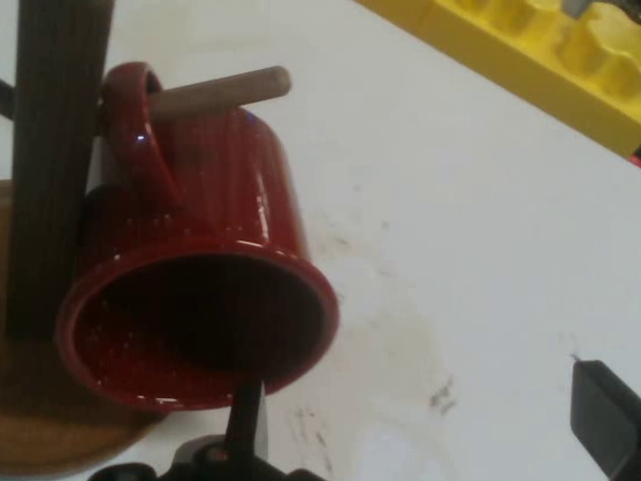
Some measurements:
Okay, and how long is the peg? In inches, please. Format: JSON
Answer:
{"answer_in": 1.8}
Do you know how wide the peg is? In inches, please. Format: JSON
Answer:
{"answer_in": 0.4}
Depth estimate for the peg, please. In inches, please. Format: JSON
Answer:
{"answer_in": 8.7}
